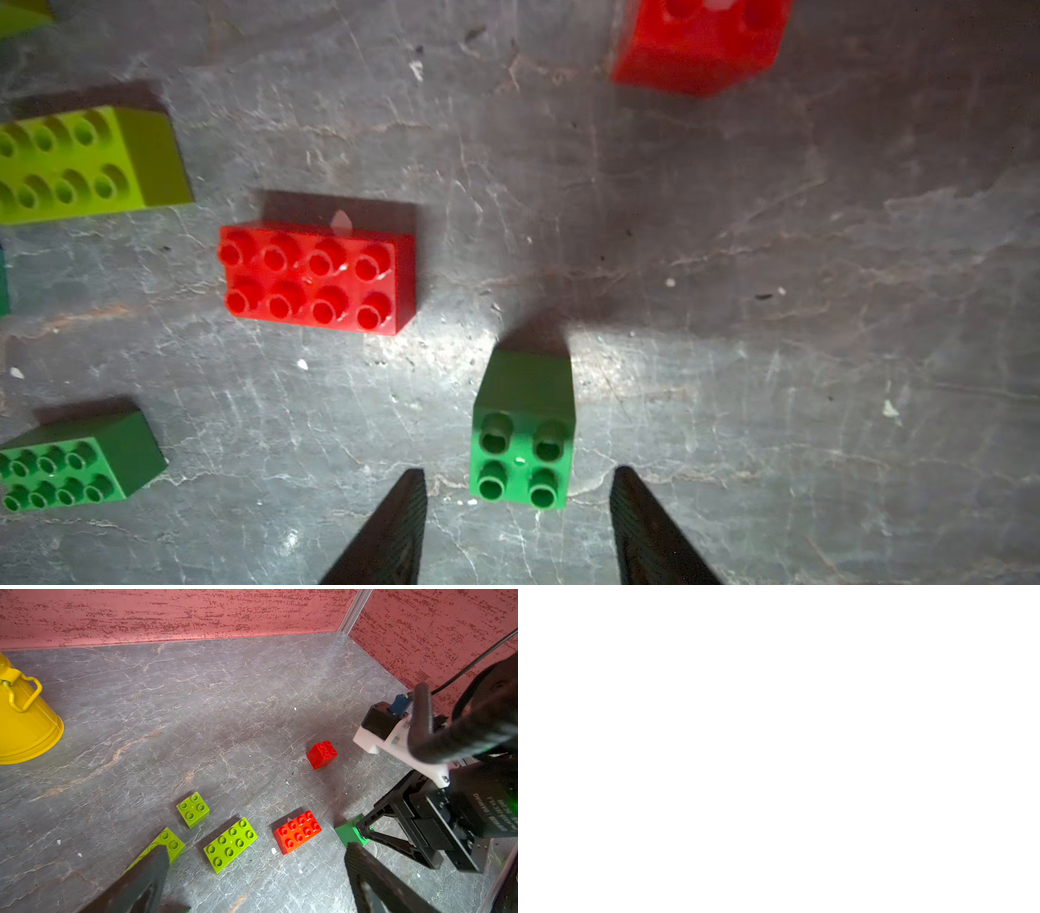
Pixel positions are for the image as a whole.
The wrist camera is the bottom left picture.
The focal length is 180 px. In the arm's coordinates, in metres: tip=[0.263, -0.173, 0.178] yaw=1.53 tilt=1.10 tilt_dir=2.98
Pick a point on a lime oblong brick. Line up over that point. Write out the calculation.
Lime oblong brick: pixel (229, 844)
Spot straight below the gripper: (228, 874)
Offset right in the picture ~ -0.003 m
Offset up in the picture ~ 0.029 m
Picture right, in the arm's axes = (cos(yaw), sin(yaw)) = (cos(1.53), sin(1.53)) = (0.041, 0.999)
Picture up, in the arm's axes = (-sin(yaw), cos(yaw)) = (-0.999, 0.041)
Move = offset right * picture right + offset up * picture up = -0.003 * (0.041, 0.999) + 0.029 * (-0.999, 0.041) = (-0.029, -0.002) m
New position = tip + move = (0.263, -0.173) + (-0.029, -0.002) = (0.234, -0.175) m
Length of the move = sqrt((-0.029)**2 + (-0.002)**2) = 0.029 m
Lined up before moving (within 0.02 m)? 0.029 >= 0.02, so no
